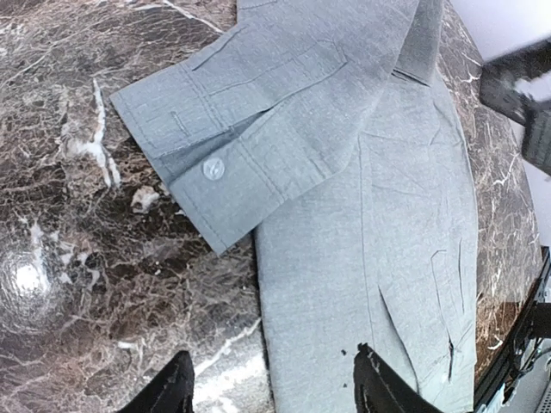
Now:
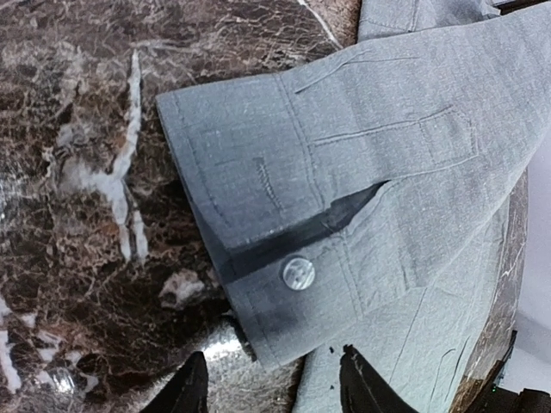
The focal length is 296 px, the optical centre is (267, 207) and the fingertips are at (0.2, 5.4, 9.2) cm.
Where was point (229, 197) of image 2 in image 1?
[157, 136]
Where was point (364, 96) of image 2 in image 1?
[246, 57]
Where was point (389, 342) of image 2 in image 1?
[341, 233]
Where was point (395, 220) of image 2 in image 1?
[292, 128]
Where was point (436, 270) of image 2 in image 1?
[340, 155]
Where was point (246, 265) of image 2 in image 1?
[180, 172]
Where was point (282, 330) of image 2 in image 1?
[214, 212]
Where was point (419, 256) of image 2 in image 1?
[322, 148]
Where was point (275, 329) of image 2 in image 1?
[209, 212]
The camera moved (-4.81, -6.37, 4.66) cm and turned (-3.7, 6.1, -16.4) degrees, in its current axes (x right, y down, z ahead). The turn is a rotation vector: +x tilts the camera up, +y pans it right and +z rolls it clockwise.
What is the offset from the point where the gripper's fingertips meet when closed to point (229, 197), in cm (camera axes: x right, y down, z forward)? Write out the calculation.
In image 1: (157, 136)
Lens distortion: too large to triangulate
Estimated depth ≈ 9.5 cm
Right of the camera = (x - centre x) · depth / focal length = (229 - 267) · 9.5 / 296 = -1.2 cm
Down from the camera = (y - centre y) · depth / focal length = (197 - 207) · 9.5 / 296 = -0.3 cm
Offset = (right, down, depth) - fingertips = (-1.2, -0.3, 9.5) - (0.2, 5.4, 9.2) = (-1.4, -5.7, 0.3) cm
Is that point where the fingertips would close? no
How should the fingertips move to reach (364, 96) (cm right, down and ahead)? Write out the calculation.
In image 1: (246, 57)
Lens distortion: noticeable, but triangulation still works here
Corrected for the turn = (246, 57) rotated by (3.7, -6.1, 16.4) degrees = (261, 27)
Disparity in x = 261 - 364 = -103 px
Pixels from centre = 261 - 267 = -6 px
Depth = (focal length · move right - pixels from centre · move ahead) / disparity = (296 · (-4.81) - (-6) · 4.66) / (-103) = (-1423.76 - (-27.96)) / (-103) = -1395.8 / (-103) = 13.6 cm
Right of the camera ≈ 4.8 cm
Down from the camera ≈ -5.5 cm
Offset = (right, down, depth) - fingertips = (4.8, -5.5, 13.6) - (0.2, 5.4, 9.2) = (4.6, -10.9, 4.4) cm
Is that point where the fingertips would close? no
